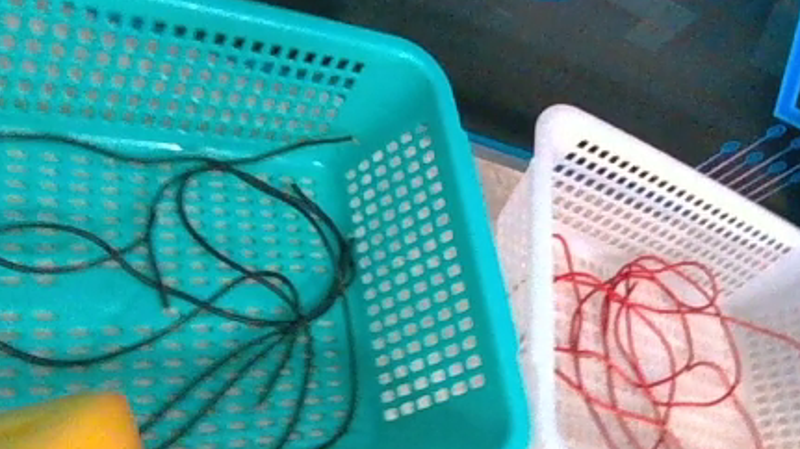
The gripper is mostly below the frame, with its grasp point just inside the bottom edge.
the teal basket at (10,38) left/right of gripper: left
the teal basket at (10,38) depth along approach from the fingertips: 10.7 in
